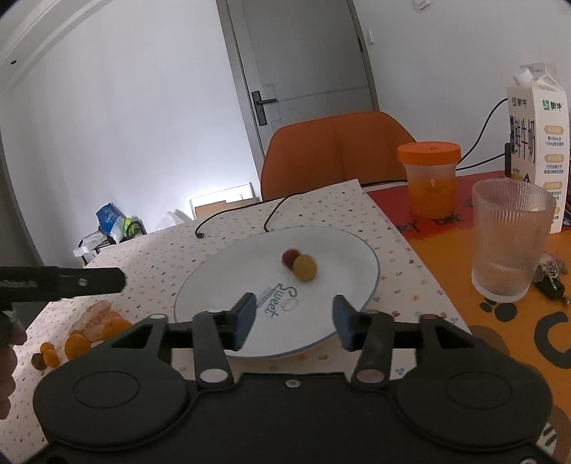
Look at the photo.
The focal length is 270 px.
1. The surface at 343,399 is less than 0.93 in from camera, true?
Nope
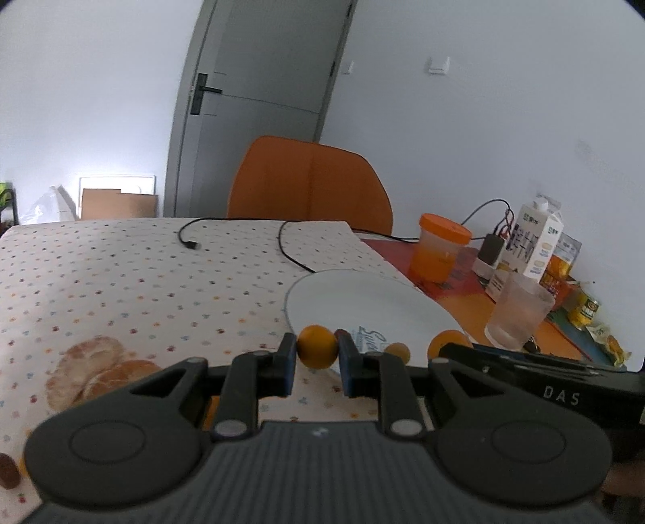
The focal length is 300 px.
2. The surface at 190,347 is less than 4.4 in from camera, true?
Nope
